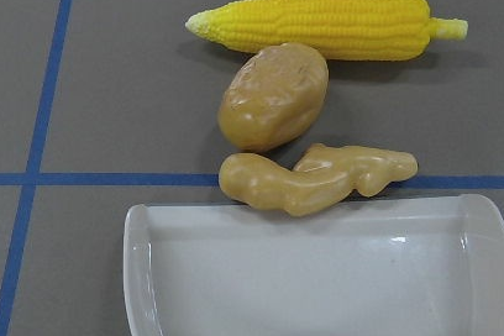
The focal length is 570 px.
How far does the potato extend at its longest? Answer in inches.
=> I make the potato about 3.5 inches.
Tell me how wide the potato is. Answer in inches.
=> 2.5 inches
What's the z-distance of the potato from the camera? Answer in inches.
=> I'd estimate 14.8 inches.
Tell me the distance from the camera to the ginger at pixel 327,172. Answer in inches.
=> 14.8 inches or so.
